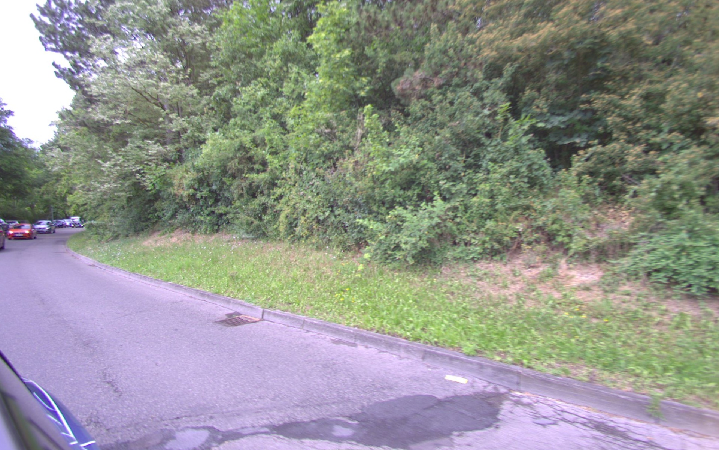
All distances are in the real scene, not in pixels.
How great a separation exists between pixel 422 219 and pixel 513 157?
180cm

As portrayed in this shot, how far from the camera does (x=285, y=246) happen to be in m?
8.78

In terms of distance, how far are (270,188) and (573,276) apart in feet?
26.0

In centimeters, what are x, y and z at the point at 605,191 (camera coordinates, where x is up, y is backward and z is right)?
(50, -605, 408)

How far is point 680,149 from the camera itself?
15.2 ft

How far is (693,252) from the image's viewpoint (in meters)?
4.13

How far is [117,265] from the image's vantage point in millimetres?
11553

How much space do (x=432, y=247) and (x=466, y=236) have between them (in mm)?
607

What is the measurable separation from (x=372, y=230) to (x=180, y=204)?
12.5 m

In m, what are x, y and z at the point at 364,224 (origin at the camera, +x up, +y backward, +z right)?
(-0.01, -7.66, 0.22)

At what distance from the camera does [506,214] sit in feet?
19.6

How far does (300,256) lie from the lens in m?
7.85

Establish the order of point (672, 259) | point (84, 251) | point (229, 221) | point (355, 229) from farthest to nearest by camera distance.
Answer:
point (84, 251) > point (229, 221) > point (355, 229) > point (672, 259)

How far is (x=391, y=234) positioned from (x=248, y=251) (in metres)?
4.13

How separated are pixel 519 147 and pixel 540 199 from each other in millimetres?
927

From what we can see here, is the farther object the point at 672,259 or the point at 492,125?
the point at 492,125

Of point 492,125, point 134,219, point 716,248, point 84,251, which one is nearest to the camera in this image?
point 716,248

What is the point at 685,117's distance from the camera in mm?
5121

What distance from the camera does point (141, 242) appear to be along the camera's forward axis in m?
14.8

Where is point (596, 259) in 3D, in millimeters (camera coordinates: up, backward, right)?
(-466, -4970, 3229)

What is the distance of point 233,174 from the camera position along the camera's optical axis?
11610 mm

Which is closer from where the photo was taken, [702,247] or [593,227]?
[702,247]

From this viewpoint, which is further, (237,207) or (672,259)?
(237,207)
